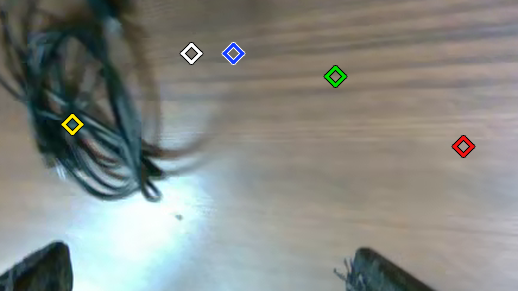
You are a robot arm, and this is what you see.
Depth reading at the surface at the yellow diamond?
The distance from the camera to the surface at the yellow diamond is 26.2 cm.

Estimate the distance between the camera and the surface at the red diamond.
The distance from the camera to the surface at the red diamond is 17.7 cm.

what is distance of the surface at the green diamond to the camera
The range from the camera to the surface at the green diamond is 18.7 cm.

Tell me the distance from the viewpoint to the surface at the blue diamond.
The z-distance from the camera to the surface at the blue diamond is 20.2 cm.

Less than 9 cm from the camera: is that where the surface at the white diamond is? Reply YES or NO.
NO

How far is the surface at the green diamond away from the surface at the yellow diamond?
The actual distance between the surface at the green diamond and the surface at the yellow diamond is close to 18.6 cm.

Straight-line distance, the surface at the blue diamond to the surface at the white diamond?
The surface at the blue diamond and the surface at the white diamond sit about 2.6 cm from each other.

